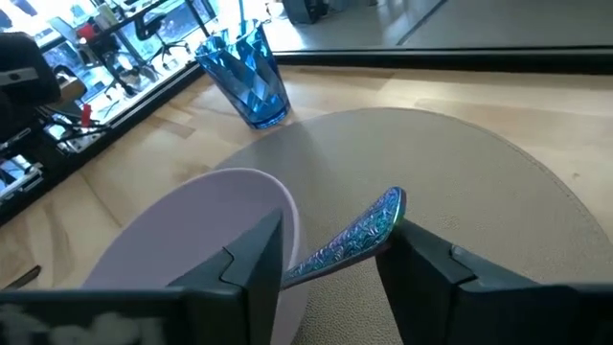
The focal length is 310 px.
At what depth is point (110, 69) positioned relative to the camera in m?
3.66

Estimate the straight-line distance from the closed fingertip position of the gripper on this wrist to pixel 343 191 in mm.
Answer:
167

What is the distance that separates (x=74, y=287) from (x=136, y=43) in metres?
4.32

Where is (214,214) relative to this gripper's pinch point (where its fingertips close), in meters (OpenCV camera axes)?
(-0.080, 0.014, 0.128)

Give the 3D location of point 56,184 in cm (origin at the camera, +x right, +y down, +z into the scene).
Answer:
(-43.8, 2.5, 54.6)

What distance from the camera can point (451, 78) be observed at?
0.33 meters

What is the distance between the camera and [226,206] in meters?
0.24

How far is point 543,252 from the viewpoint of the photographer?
17.9cm

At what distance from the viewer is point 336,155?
313 mm

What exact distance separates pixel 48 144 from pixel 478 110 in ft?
2.11

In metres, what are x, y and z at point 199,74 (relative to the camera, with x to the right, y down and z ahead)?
(-0.229, -0.209, 0.677)

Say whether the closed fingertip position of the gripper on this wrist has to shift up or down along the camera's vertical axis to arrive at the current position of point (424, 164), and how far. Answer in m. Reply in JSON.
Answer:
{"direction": "up", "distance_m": 0.024}

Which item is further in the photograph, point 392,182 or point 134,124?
point 134,124

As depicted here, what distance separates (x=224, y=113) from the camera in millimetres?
492

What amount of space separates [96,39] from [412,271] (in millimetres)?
4451

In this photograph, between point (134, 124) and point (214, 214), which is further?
point (134, 124)

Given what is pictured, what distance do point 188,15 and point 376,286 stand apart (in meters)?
4.79

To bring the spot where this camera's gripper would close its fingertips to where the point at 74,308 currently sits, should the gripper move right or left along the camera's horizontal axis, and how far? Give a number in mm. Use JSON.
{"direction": "left", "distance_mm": 36}

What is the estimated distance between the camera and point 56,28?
11.181 feet

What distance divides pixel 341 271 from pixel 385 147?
131mm

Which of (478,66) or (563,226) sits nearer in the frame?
(563,226)

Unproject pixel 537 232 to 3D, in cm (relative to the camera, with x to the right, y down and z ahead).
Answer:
(14.1, 3.7, 18.7)

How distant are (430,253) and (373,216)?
0.069ft

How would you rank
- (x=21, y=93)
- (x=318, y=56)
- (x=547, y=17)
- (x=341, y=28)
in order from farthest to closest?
(x=341, y=28)
(x=547, y=17)
(x=318, y=56)
(x=21, y=93)

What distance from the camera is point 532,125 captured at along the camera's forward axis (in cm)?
24.8

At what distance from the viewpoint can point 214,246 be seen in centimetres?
24.0

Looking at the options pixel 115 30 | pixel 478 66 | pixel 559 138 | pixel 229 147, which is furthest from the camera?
pixel 115 30
